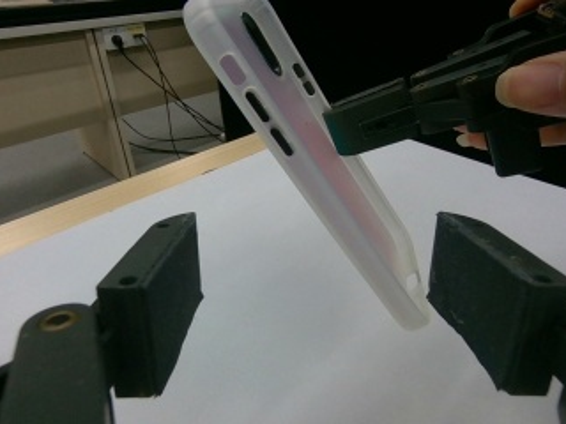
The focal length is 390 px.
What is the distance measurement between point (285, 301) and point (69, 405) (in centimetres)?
27.0

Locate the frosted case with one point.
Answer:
[310, 151]

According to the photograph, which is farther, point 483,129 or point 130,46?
point 130,46

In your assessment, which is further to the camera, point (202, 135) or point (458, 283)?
point (202, 135)

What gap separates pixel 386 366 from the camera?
0.26 metres

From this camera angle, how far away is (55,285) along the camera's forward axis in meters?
0.33

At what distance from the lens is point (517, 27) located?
16.8cm

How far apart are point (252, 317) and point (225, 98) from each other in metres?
1.36

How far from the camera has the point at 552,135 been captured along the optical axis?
0.555 ft

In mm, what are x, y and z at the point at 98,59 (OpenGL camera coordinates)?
(-734, 608, -1521)

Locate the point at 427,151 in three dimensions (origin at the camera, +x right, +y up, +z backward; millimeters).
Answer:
(205, 87, -544)

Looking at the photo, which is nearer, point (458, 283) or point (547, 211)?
point (458, 283)

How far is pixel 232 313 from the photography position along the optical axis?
0.30m

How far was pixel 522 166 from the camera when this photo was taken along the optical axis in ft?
0.48

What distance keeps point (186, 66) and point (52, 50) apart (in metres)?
0.55

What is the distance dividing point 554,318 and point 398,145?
52.0 cm

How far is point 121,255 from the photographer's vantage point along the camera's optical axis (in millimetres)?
364

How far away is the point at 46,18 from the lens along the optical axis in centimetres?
129.6
